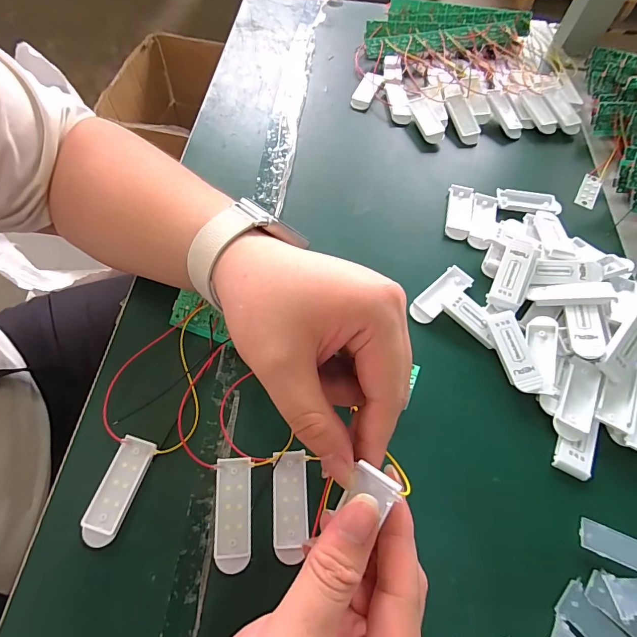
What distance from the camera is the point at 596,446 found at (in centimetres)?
25.7

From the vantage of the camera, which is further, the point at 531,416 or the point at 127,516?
the point at 531,416

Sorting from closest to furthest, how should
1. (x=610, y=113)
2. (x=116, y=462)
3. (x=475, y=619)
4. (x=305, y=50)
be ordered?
(x=475, y=619)
(x=116, y=462)
(x=610, y=113)
(x=305, y=50)

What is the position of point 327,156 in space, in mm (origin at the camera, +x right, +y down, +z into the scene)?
(9, -157, 380)

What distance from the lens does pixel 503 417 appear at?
267 millimetres

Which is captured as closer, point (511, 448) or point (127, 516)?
point (127, 516)

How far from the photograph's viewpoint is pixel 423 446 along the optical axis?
0.255m

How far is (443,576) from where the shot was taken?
0.734ft

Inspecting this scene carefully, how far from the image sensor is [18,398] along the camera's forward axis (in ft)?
1.097

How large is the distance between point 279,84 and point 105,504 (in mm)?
418

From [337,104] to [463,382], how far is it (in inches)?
12.49

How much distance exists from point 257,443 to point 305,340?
11.0 cm

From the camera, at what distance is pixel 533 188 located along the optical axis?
365 mm

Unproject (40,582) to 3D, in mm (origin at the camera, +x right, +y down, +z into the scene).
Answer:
(-149, 141, 213)

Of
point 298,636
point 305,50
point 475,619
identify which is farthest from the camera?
point 305,50

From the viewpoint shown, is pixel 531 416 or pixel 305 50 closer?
pixel 531 416

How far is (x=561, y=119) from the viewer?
40.1cm

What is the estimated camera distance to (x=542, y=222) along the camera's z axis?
338 mm

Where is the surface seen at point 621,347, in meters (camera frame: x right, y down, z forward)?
(0.204, 0.020, 0.266)

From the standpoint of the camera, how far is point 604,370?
27.0 cm

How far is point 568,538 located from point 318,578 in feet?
0.563

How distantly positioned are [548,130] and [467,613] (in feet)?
1.408

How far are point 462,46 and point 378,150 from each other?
18.6cm
